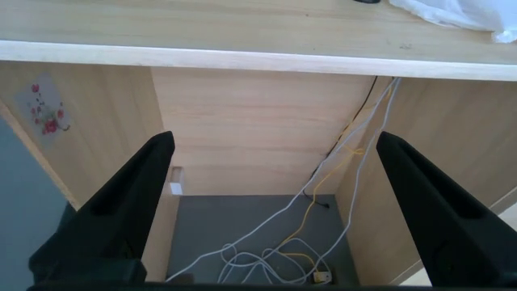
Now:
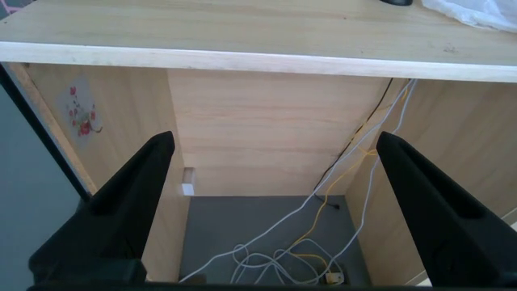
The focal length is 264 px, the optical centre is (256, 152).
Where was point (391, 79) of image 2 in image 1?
[375, 77]
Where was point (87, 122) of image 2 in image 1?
[53, 120]
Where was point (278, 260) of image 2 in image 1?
[266, 259]
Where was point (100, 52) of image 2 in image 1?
[50, 48]
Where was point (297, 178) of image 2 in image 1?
[286, 177]
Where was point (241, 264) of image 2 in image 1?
[229, 263]
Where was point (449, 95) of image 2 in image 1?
[431, 94]
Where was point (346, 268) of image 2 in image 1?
[334, 267]
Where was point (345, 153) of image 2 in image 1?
[333, 152]
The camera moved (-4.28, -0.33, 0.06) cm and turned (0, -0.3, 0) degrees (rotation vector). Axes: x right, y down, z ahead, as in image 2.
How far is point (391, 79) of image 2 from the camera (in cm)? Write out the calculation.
Match in image 1: (375, 77)
Lens distortion: small
Without the rotation = (375, 77) rotated by (0, 0.3, 0) degrees = (377, 77)
Shift in x = 377 − 391 = -14 px
Pixels from centre = 377 − 256 = 121 px
Depth = (focal length × move right − pixels from centre × move ahead) ÷ shift = (264 × (-4.28) − 121 × 0.06) ÷ (-14) = (-1129.92 − 7.26) ÷ (-14) = -1137.18 ÷ (-14) = 81.2 cm
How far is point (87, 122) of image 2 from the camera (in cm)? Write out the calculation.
Match in image 1: (53, 120)
Lens distortion: small
Without the rotation = (53, 120) rotated by (0, 0.3, 0) degrees = (55, 120)
Shift in x = 55 − 87 = -32 px
Pixels from centre = 55 − 256 = -201 px
Depth = (focal length × move right − pixels from centre × move ahead) ÷ shift = (264 × (-4.28) − (-201) × 0.06) ÷ (-32) = (-1129.92 − (-12.06)) ÷ (-32) = -1117.86 ÷ (-32) = 34.9 cm
